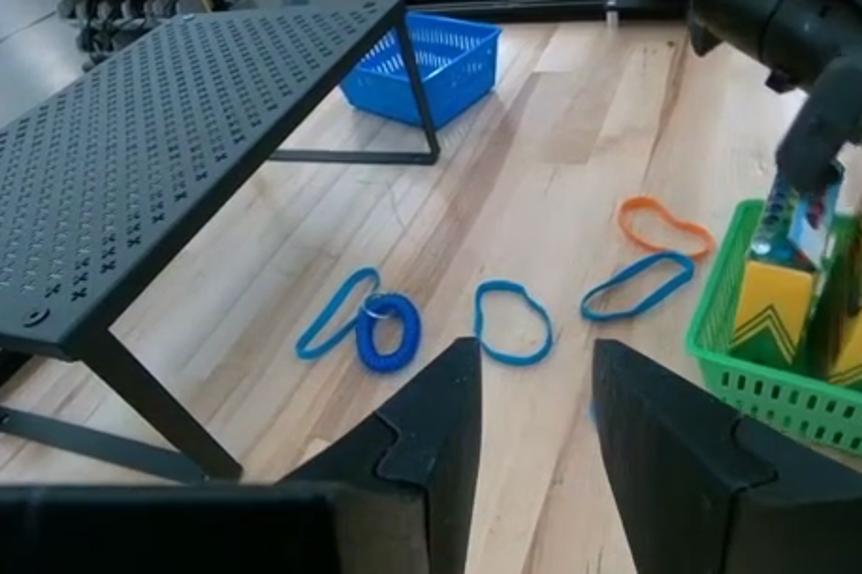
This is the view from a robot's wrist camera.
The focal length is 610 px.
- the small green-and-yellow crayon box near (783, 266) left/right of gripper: right
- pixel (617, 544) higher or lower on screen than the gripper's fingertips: lower
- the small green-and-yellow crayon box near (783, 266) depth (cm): 23
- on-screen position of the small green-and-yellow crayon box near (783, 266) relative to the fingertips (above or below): above
